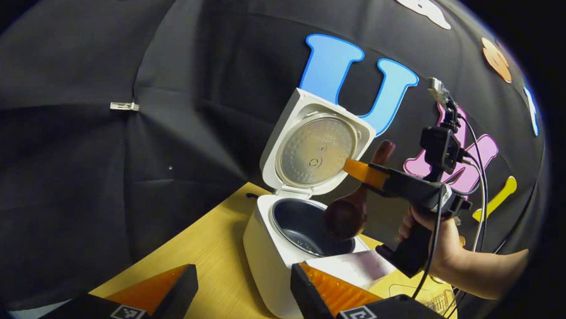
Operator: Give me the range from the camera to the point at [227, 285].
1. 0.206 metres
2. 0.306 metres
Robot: 2. 0.306 metres
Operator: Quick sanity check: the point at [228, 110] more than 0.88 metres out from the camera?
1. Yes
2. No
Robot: 2. No
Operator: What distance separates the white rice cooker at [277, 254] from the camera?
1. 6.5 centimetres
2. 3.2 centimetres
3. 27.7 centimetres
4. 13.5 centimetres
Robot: 3. 27.7 centimetres
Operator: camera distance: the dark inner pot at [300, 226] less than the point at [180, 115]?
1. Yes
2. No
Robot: 1. Yes
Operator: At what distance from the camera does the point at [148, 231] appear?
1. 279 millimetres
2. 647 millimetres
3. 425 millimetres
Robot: 2. 647 millimetres
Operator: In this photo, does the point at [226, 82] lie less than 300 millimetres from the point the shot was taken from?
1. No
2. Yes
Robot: 1. No
